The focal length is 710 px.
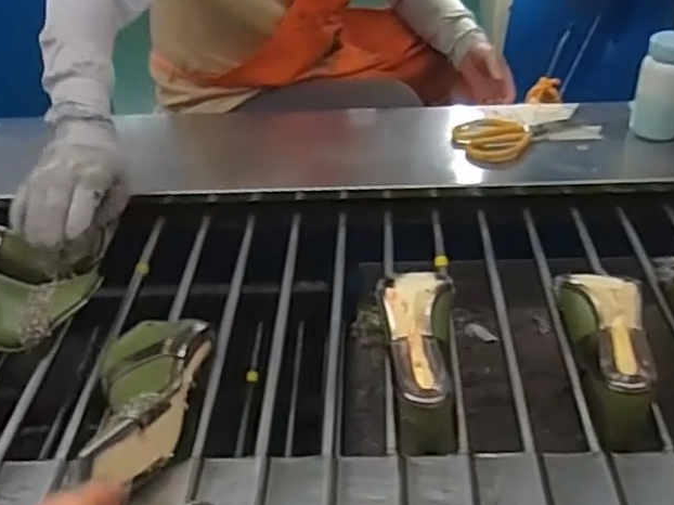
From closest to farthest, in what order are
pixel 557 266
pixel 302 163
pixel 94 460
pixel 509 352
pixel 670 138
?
pixel 94 460 → pixel 509 352 → pixel 557 266 → pixel 670 138 → pixel 302 163

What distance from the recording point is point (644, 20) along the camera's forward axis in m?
1.14

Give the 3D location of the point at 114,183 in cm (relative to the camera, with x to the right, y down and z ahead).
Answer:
(-26.5, -8.2, 85.1)

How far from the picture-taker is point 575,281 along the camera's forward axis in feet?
2.50

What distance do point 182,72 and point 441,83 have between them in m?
0.49

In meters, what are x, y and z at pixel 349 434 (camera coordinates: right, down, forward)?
(0.016, 0.237, 0.933)

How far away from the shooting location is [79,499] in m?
0.45

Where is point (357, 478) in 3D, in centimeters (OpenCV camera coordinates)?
(1.8, 20.5, 65.2)

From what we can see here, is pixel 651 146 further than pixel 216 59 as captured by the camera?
No

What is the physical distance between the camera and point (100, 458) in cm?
60.7

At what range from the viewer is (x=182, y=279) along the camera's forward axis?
0.90 metres

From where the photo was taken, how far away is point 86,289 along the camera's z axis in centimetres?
79.7

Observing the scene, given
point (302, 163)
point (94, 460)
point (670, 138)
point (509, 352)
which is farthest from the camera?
point (302, 163)

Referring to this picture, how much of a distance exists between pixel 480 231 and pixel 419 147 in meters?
0.66

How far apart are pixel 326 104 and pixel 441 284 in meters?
0.54

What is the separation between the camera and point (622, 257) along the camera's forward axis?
0.87 metres

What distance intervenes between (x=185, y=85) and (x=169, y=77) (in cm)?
4.4

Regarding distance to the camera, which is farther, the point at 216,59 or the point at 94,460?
the point at 216,59

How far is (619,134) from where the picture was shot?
3.417ft

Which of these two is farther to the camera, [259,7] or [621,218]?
[259,7]

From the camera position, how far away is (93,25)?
0.92m

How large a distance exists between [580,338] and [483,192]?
30.0 centimetres
